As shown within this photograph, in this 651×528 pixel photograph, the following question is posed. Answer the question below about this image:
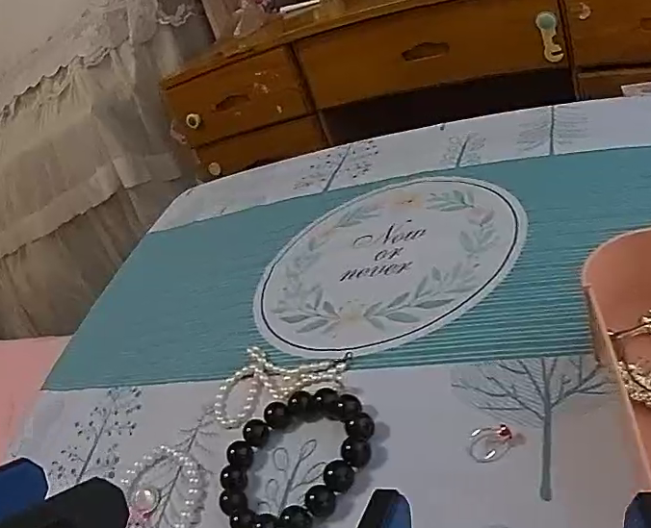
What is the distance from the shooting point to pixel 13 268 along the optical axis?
1701 millimetres

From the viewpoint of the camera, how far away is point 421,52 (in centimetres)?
102.1

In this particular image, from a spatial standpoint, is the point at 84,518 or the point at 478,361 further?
the point at 478,361

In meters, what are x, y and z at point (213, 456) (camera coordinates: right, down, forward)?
(-0.070, 0.108, 0.332)

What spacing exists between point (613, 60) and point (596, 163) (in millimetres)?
595

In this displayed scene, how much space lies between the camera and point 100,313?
0.569m

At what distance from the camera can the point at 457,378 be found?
299 millimetres

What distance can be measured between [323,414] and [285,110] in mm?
971

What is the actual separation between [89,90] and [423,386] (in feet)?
4.215

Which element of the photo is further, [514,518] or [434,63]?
[434,63]

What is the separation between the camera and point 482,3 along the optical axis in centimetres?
92.3

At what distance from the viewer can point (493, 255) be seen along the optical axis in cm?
37.4

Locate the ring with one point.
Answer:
(488, 443)

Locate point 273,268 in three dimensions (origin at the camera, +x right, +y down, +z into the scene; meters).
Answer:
(-0.043, 0.003, 0.479)

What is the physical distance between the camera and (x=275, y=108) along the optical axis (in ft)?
3.949

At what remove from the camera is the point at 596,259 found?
26.0 cm

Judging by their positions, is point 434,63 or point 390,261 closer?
point 390,261

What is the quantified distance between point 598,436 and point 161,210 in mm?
1315
